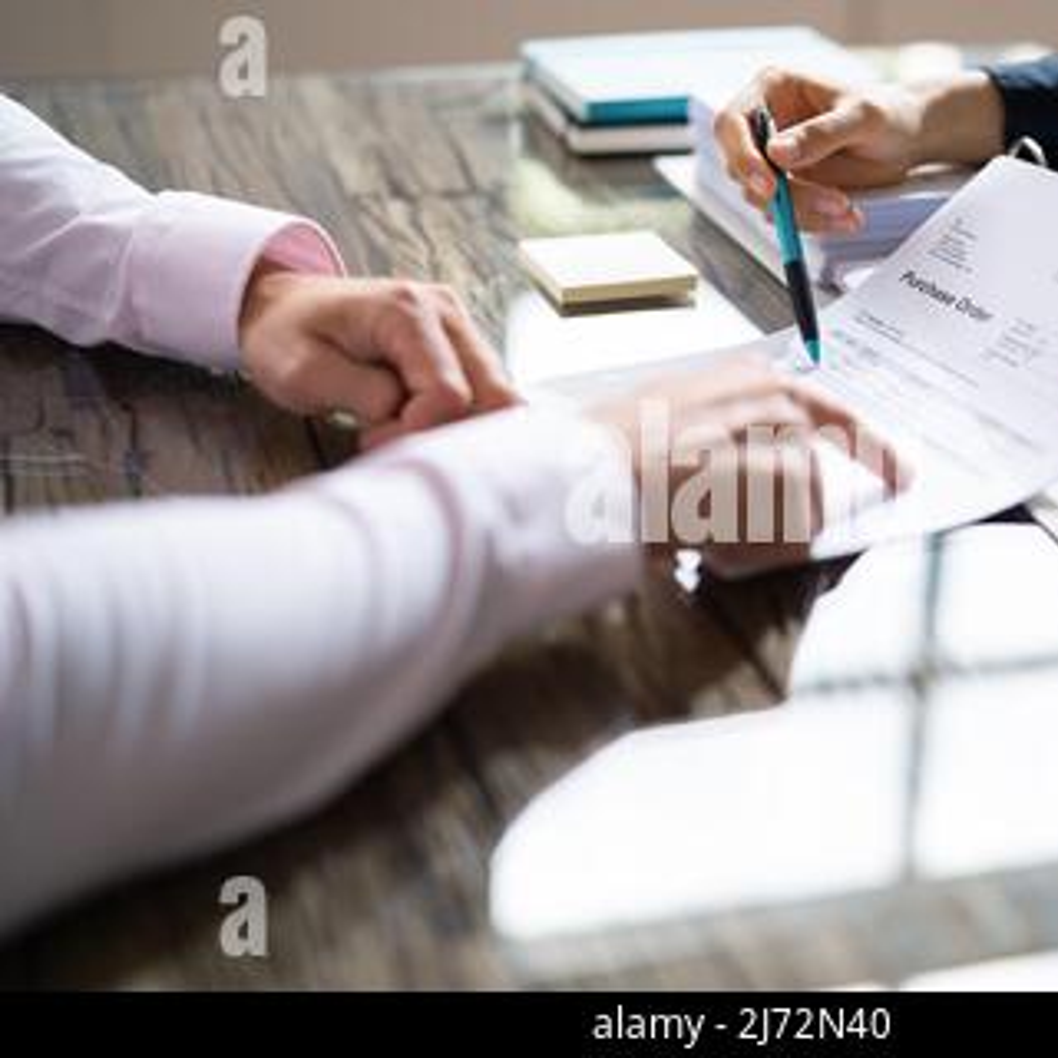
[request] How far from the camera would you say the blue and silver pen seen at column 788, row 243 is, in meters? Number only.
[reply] 1.554
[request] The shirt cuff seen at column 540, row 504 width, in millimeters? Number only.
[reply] 106
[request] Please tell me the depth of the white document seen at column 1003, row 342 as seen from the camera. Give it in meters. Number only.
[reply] 1.421
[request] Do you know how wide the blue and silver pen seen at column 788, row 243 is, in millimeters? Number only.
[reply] 9
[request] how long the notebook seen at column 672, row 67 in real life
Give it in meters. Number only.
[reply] 0.234
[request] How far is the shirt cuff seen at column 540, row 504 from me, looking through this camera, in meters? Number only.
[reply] 1.211
